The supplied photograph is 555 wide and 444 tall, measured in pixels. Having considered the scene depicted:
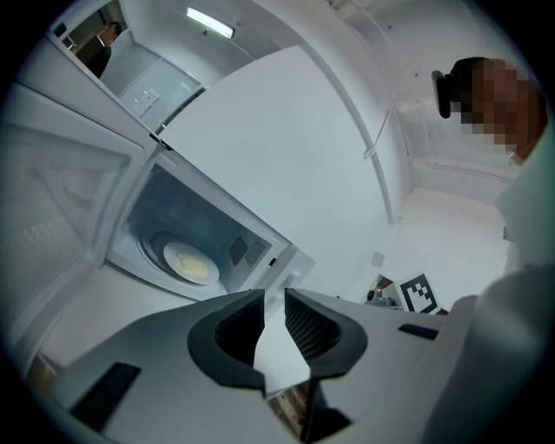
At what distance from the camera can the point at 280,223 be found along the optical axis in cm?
76.1

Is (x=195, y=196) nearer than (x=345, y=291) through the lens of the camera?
Yes

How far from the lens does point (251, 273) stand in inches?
12.05

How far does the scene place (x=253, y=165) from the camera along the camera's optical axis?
613 millimetres

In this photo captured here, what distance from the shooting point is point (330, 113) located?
72.5cm

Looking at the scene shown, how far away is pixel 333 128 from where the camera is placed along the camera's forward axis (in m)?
0.762

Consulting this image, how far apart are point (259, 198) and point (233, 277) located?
16.84 inches

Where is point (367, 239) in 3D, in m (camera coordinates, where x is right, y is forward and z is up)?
(1.032, 1.339, -0.204)

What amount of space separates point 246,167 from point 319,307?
0.640 m

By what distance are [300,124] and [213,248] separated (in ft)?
2.593

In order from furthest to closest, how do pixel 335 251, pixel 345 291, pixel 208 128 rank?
pixel 345 291 → pixel 335 251 → pixel 208 128

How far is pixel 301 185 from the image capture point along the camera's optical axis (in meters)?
0.760

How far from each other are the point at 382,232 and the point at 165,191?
2.170m

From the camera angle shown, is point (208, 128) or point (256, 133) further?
point (256, 133)

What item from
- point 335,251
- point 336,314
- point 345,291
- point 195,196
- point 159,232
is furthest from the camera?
point 345,291

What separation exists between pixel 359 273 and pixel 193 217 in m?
1.877

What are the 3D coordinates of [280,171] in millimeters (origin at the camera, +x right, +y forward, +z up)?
(19, 683, 270)

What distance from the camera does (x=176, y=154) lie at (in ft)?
0.541

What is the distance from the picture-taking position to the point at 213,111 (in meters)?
0.461

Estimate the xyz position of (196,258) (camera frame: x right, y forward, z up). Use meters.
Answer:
(-0.222, 0.321, -0.099)

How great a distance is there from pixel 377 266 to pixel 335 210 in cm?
134.9

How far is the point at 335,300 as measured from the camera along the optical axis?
0.079 m

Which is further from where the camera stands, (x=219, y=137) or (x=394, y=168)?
(x=394, y=168)
